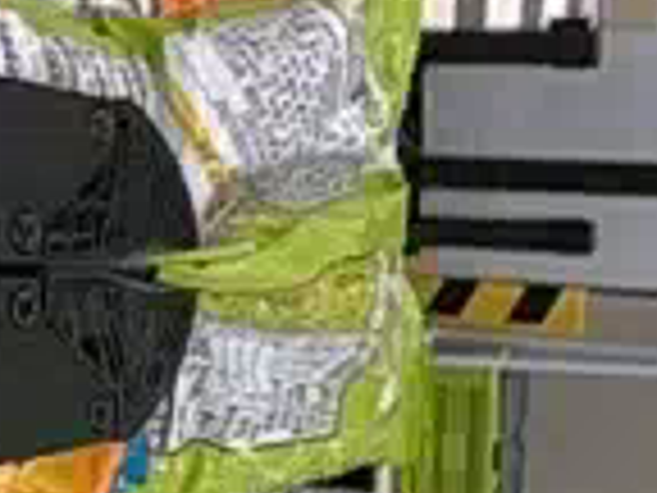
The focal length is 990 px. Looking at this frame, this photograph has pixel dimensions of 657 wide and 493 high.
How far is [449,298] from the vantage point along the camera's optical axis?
7.283ft

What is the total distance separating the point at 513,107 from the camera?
2.173 m

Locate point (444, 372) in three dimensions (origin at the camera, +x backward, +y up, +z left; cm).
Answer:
(-194.7, -24.9, -23.3)

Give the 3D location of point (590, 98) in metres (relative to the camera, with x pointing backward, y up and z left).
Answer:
(-2.102, 0.325, -0.571)

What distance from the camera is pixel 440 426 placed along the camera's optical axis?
1.948 meters

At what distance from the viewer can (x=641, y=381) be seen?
2.047m

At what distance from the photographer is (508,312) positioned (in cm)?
215.4

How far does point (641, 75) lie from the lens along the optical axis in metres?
2.054

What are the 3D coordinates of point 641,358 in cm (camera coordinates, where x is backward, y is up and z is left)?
(-204.1, -24.1, -66.9)

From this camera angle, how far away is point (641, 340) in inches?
81.70

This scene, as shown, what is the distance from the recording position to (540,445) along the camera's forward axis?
215.9cm

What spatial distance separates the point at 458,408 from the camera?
75.95 inches
